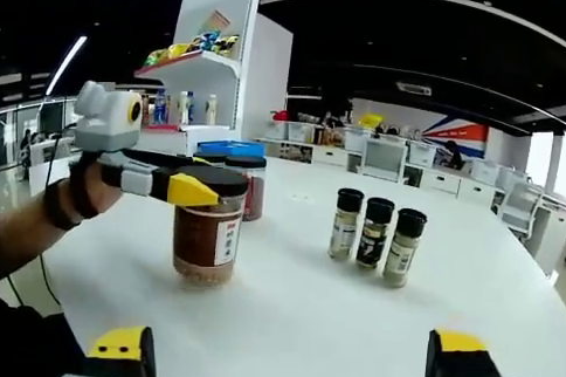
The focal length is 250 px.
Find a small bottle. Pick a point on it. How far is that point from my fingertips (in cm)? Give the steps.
Where the fingertips would meet: at (312, 314), depth: about 12.8 cm
Small bottle: at (351, 198), depth: about 35.1 cm
Ahead = object depth - fingertip depth = 35.1 - 12.8 = 22.3 cm
Right of the fingertips: about 7.5 cm
Down from the fingertips: about -7.8 cm
Total distance = sqrt(ahead^2 + right^2 + down^2) = sqrt(22.3^2 + 7.5^2 + (-7.8)^2) = 24.8 cm
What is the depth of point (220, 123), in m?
1.301
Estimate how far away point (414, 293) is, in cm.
30.9
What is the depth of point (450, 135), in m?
5.496
